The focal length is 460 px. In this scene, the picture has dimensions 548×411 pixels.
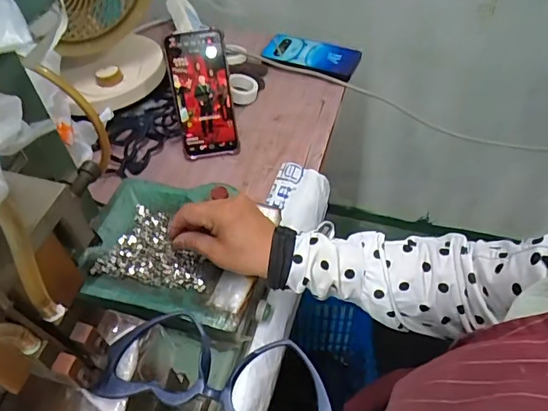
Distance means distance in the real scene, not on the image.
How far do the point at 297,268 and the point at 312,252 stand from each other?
20 mm

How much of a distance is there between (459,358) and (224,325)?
209 millimetres

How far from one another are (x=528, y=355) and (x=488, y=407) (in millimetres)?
37

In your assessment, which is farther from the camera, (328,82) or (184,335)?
(328,82)

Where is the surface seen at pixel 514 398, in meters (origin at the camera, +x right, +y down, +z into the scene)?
(0.125, 0.101, 0.240)

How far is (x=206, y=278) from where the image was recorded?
46.6 centimetres

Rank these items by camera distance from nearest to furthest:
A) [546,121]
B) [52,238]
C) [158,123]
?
[52,238]
[158,123]
[546,121]

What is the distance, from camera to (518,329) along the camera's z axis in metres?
0.27

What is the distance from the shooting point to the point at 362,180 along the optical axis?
53.33 inches

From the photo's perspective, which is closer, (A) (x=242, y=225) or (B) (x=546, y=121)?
(A) (x=242, y=225)

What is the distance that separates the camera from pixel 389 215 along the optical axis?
1.50 m

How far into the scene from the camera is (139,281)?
46.7cm

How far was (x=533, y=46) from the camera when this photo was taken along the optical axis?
1.00 m

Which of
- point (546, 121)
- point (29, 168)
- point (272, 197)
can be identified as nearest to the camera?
point (29, 168)

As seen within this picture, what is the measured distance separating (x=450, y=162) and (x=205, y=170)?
0.83 m

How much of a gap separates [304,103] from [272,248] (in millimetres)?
366

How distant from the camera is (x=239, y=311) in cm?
43.0

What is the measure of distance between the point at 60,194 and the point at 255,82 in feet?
1.76

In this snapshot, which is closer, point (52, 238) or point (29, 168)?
point (52, 238)

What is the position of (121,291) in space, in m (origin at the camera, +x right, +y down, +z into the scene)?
(-0.148, 0.084, 0.448)

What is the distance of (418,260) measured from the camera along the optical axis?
421 mm

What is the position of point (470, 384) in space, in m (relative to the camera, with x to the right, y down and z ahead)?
(0.116, 0.106, 0.273)

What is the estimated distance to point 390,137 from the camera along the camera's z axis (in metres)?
1.16
